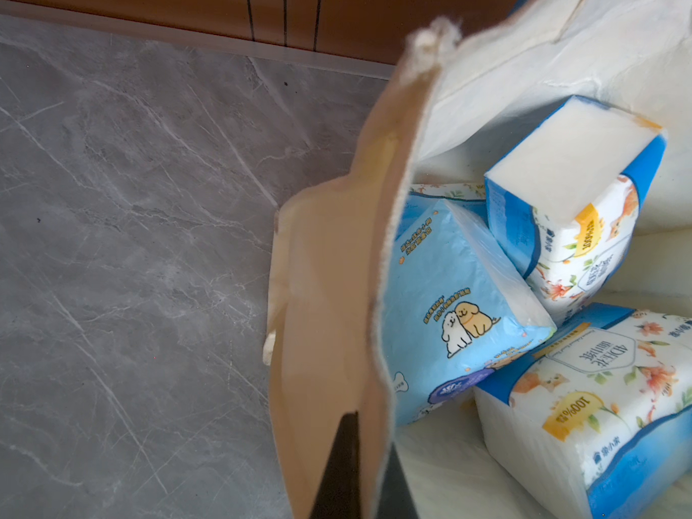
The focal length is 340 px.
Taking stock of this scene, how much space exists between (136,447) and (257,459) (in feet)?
0.331

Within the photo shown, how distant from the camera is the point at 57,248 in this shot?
325 mm

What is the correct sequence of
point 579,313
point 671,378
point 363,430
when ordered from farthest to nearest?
point 579,313 > point 671,378 > point 363,430

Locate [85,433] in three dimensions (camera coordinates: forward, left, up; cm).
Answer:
(30.7, 21.6, -13.5)

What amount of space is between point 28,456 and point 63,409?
3.8 cm

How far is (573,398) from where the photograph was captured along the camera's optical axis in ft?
0.636

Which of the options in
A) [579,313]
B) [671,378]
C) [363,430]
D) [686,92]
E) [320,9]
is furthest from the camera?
[320,9]

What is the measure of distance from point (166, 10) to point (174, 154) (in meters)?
0.156

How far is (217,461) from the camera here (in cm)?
31.7

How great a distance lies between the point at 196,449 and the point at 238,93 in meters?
0.331

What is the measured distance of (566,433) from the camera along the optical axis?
183 mm

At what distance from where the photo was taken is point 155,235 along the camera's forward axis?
0.339 meters

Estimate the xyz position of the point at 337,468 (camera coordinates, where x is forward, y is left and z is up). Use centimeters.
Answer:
(7.4, 0.1, -4.1)

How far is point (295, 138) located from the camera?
37.5cm

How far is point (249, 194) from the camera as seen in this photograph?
358mm

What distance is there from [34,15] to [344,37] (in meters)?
0.318

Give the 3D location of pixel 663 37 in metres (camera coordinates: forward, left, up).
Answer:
(0.138, -0.143, 0.094)

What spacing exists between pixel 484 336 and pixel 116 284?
12.58 inches

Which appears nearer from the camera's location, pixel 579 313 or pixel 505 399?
pixel 505 399

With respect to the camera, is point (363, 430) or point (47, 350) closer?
point (363, 430)

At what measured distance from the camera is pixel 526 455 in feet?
0.681

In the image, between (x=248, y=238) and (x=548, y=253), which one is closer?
(x=548, y=253)

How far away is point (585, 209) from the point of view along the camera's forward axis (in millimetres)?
168
